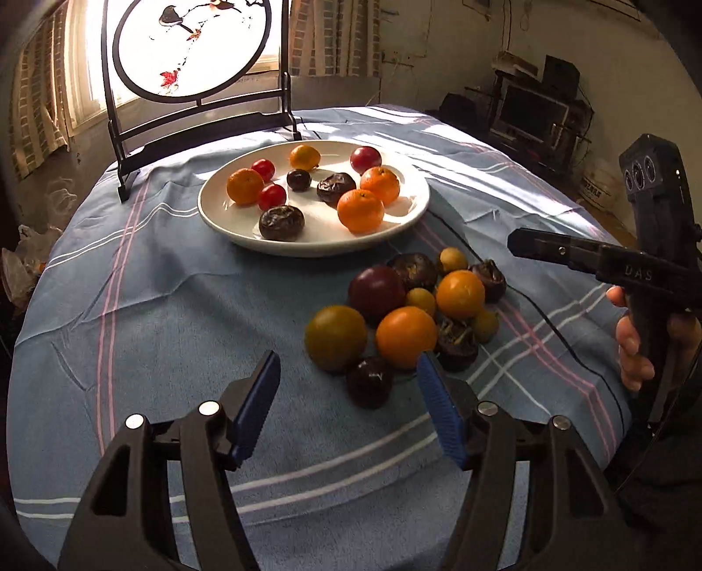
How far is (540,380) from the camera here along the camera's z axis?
0.15 metres

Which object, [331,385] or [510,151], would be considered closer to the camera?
[331,385]

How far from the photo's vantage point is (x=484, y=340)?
173 mm

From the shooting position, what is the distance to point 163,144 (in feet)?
1.19

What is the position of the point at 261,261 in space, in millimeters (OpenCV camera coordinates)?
(-76, -24, 228)

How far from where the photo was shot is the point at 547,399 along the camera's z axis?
139mm

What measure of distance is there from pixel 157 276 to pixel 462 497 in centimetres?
29.0

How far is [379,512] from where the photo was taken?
0.339ft

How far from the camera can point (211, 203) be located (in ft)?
0.83

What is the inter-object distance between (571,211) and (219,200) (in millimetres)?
555

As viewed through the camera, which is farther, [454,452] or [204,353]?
[204,353]

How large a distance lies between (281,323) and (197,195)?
260 mm

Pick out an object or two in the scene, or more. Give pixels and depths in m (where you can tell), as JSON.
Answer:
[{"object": "white plate", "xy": [220, 220]}, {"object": "blue striped tablecloth", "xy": [154, 308], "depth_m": 0.187}, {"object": "dark fruit", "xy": [370, 381], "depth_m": 0.139}, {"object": "dark-framed round bird screen", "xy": [189, 44]}]

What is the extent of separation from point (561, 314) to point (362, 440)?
8.10 inches

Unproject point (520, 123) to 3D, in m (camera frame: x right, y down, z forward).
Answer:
(1.011, -0.969, 1.126)

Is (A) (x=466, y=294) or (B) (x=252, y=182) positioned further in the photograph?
(B) (x=252, y=182)

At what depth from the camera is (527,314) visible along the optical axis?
0.649 feet

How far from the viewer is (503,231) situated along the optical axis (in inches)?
11.00
